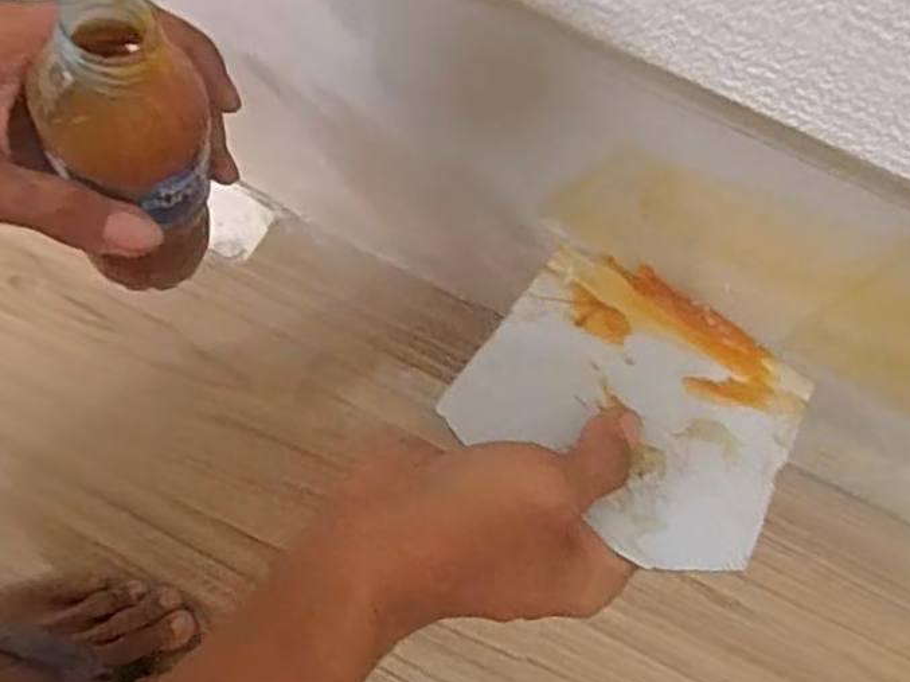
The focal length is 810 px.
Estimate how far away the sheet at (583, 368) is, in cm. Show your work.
Edges: (476, 351), (754, 551)
Real span ≈ 13.6 cm
Span in the image = √((754 - 476)² + (551 - 351)²) = 342 px
Depth = focal length × real span / span in the image = 810 × 13.6 / 342 = 32.2 cm
